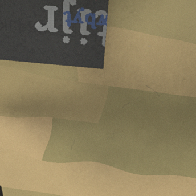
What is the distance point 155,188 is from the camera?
0.206 meters

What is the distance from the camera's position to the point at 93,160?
20.0 centimetres

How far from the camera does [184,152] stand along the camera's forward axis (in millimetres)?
192

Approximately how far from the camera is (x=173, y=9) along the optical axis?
0.518 ft

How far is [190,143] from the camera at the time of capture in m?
0.189

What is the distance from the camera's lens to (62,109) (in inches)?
7.32

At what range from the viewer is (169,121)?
18.4 cm

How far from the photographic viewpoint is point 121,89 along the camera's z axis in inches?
7.00

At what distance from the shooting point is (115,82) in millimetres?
176
